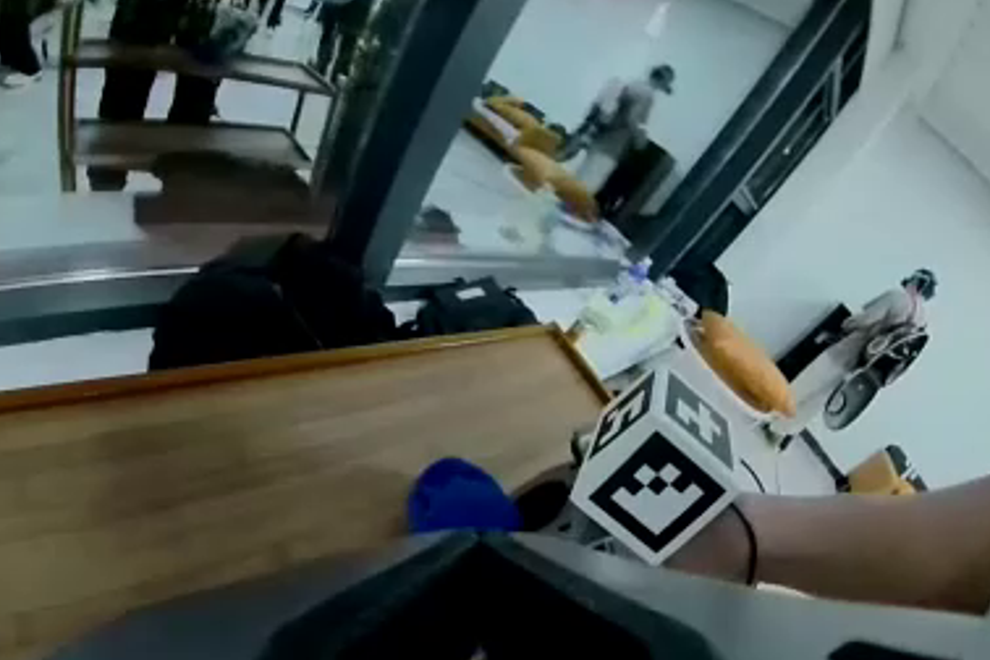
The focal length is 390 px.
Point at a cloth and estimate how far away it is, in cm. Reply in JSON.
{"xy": [462, 498], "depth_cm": 25.8}
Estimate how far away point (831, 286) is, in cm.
227.5
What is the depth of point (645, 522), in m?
0.186
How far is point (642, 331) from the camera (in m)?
1.454
